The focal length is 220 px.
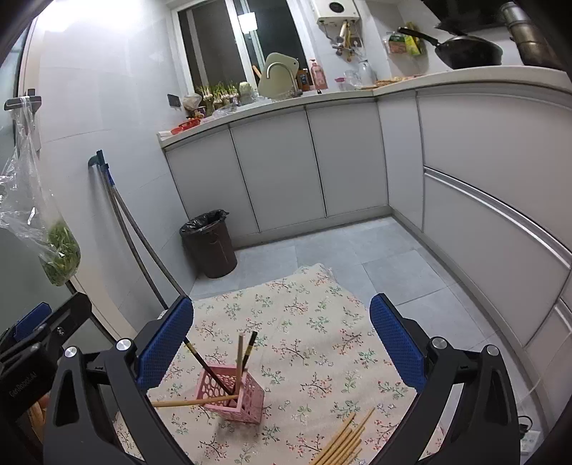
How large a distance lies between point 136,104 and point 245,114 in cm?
59.2

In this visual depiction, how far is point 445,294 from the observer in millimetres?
664

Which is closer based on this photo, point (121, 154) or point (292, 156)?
point (121, 154)

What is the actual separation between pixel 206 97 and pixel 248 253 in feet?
4.10

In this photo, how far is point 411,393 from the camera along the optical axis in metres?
0.24

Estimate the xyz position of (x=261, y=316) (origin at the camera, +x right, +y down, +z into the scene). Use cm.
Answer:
(-4.8, 18.7, 49.1)

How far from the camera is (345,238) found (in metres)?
1.21

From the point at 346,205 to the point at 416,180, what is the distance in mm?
474

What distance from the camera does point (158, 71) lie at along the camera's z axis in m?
0.99

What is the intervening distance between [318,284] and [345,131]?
88.3 cm

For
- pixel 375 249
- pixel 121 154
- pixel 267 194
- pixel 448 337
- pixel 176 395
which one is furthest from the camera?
pixel 267 194

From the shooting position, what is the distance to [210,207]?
48.57 inches

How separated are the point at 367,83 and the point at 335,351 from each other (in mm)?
1653

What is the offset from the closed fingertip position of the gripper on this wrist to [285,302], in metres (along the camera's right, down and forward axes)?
(0.006, 0.120, 0.382)

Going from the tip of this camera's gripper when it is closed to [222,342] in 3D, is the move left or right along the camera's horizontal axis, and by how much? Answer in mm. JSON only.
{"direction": "left", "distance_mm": 133}

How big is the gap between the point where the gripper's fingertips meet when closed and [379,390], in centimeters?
30.4

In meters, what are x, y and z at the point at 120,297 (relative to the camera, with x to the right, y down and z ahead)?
(-0.560, 0.210, 0.590)

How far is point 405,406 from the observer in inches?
8.86

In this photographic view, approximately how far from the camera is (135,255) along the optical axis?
63.8 cm

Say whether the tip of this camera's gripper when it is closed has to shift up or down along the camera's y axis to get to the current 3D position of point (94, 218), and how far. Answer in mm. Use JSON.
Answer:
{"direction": "up", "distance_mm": 98}

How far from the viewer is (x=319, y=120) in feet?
3.36

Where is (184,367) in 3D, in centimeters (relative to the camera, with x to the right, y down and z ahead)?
(-21.7, 29.0, 39.0)

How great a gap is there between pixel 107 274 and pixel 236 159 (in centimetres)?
84.4

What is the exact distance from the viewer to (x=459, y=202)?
588mm

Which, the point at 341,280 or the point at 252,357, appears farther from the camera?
the point at 341,280

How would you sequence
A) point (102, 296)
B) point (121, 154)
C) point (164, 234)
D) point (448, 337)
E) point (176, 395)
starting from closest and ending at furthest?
1. point (176, 395)
2. point (102, 296)
3. point (448, 337)
4. point (121, 154)
5. point (164, 234)

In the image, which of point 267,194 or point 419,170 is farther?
point 267,194
